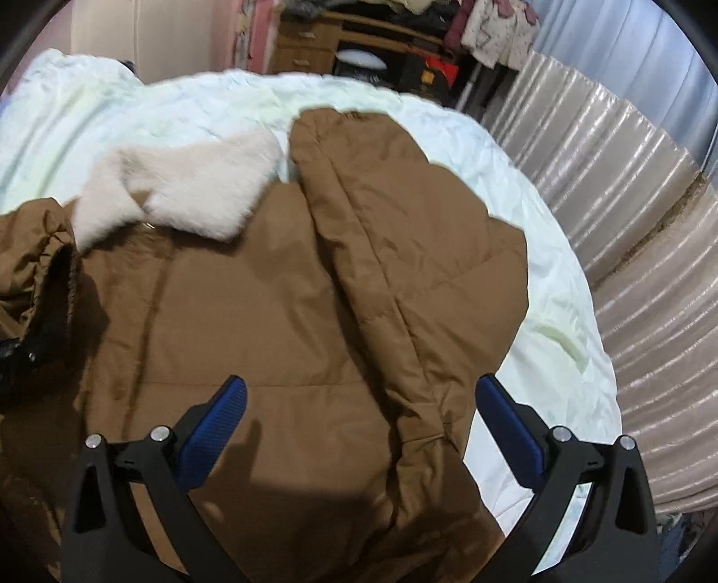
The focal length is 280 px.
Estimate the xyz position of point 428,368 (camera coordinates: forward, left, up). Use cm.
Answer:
(13.0, -3.4, -3.6)

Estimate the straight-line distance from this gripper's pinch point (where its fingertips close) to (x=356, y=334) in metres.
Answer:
0.050

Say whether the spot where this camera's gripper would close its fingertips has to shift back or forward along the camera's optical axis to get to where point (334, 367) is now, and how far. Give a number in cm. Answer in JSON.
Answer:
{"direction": "forward", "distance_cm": 3.6}

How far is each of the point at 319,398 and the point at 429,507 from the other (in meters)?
0.087

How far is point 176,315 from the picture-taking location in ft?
0.510

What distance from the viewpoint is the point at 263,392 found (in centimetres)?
14.6

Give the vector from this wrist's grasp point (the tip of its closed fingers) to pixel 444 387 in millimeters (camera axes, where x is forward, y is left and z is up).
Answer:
(0, -42, -10)

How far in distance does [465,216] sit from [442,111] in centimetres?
44.3

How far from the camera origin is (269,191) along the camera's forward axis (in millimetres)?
215

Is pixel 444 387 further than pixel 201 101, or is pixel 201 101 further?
pixel 201 101

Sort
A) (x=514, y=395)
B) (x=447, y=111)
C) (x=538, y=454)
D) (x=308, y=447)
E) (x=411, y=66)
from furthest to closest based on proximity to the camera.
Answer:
(x=411, y=66)
(x=447, y=111)
(x=514, y=395)
(x=308, y=447)
(x=538, y=454)

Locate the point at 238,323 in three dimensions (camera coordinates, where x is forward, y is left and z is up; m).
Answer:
(0.164, 0.078, -0.018)

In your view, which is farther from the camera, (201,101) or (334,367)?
(201,101)

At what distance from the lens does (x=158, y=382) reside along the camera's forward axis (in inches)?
5.12

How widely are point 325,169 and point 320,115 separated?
145mm

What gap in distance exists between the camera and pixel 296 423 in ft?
0.460

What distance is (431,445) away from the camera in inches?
4.68

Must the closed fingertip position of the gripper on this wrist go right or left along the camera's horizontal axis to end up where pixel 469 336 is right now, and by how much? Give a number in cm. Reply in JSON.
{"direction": "right", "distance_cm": 5.7}

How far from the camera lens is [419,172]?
0.776 feet

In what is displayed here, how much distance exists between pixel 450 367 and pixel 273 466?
0.353 ft

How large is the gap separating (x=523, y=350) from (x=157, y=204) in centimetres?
33.3

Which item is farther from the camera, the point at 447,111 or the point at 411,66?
the point at 411,66

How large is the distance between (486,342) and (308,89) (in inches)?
20.70

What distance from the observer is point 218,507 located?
0.327ft

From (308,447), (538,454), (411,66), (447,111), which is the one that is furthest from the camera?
(411,66)

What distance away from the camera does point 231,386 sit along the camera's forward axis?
0.310 feet

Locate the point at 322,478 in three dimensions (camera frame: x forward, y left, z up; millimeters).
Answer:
(125, 20, -99)
